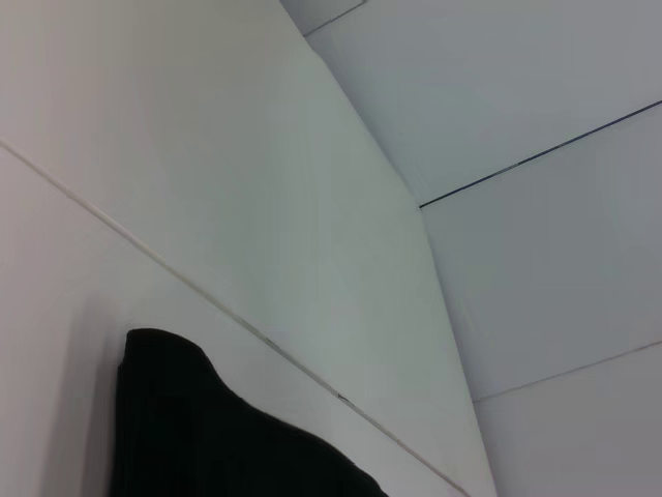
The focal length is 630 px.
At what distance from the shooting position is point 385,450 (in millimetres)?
565

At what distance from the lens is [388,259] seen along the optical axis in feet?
2.765

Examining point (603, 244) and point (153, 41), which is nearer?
point (153, 41)

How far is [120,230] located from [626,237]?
880mm

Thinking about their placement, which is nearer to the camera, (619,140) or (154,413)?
(154,413)

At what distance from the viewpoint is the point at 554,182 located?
110.1cm

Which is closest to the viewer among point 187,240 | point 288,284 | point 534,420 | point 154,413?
point 154,413

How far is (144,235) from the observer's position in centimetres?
35.7

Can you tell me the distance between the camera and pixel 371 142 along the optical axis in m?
1.038

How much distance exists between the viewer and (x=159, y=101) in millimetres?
435

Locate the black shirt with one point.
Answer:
(207, 440)

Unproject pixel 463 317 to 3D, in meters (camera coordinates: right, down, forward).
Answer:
(0.237, 0.110, 1.070)

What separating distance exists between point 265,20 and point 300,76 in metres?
0.079

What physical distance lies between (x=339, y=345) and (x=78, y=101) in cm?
30.8

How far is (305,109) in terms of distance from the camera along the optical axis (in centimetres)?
75.6

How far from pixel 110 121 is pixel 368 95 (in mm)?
716

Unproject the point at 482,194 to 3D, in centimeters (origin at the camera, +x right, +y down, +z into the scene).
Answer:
(29.2, -10.8, 116.3)

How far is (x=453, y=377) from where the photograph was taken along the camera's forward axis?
0.923m
